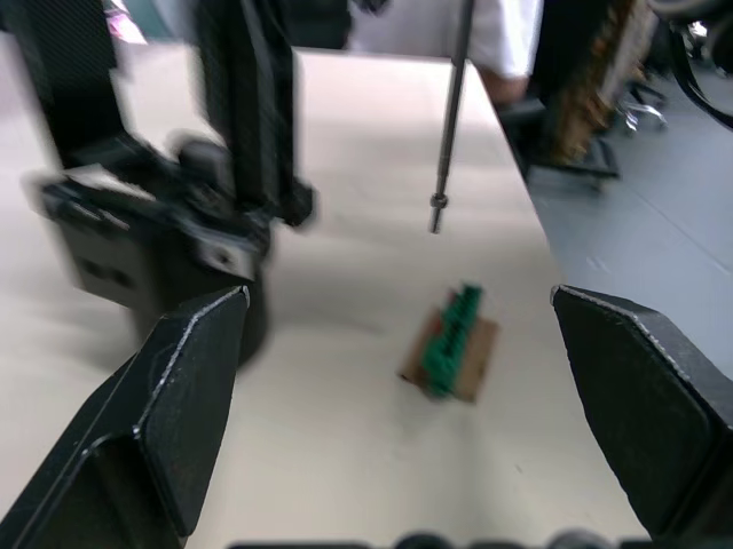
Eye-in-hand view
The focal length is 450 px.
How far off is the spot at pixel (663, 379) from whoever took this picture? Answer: Depth: 0.06 m.
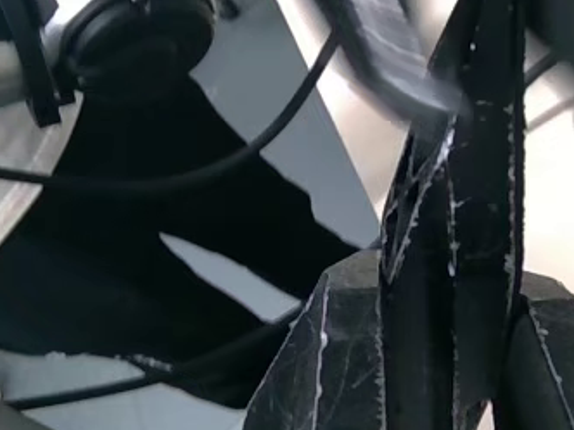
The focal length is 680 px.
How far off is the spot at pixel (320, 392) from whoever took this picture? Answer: Depth: 0.06 m.
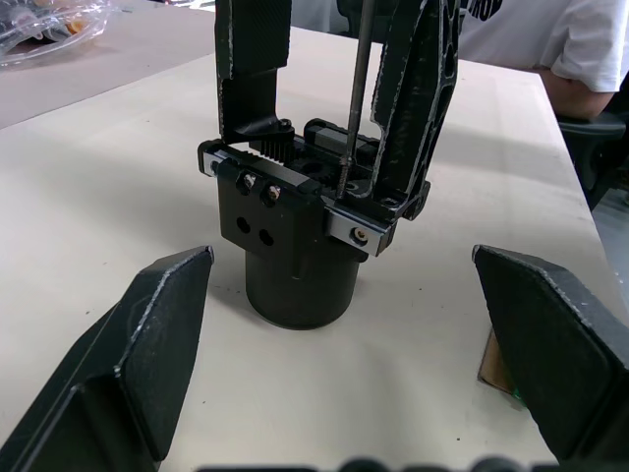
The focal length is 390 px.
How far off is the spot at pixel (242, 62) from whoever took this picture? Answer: Depth: 0.13 m.
